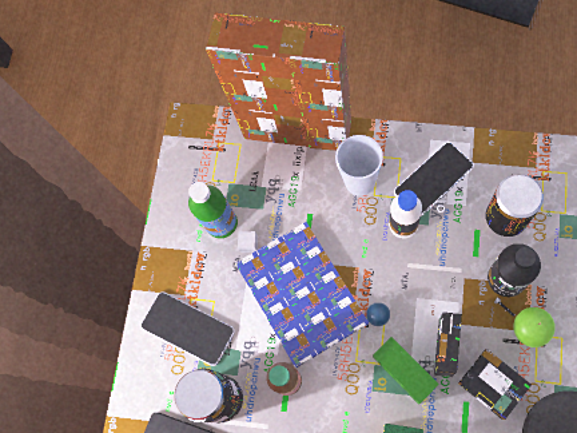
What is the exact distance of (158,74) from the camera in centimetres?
221.7

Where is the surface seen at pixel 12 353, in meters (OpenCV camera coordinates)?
(-0.572, 0.286, 1.393)

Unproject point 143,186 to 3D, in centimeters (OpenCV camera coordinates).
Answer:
(-45.1, -9.2, 209.3)

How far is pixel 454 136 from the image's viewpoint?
1164 millimetres

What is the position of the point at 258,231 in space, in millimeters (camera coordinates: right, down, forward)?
(-52, 28, 1153)

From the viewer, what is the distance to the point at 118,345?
1.923 meters

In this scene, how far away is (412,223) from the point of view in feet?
3.424

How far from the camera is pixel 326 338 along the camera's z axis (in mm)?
1062

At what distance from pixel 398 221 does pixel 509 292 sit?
21.4 cm

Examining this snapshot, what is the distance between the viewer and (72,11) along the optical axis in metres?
2.335

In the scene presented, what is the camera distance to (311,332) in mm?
1069

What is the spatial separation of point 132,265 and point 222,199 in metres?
1.009

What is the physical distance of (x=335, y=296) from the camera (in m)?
1.083

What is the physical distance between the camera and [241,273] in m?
1.118
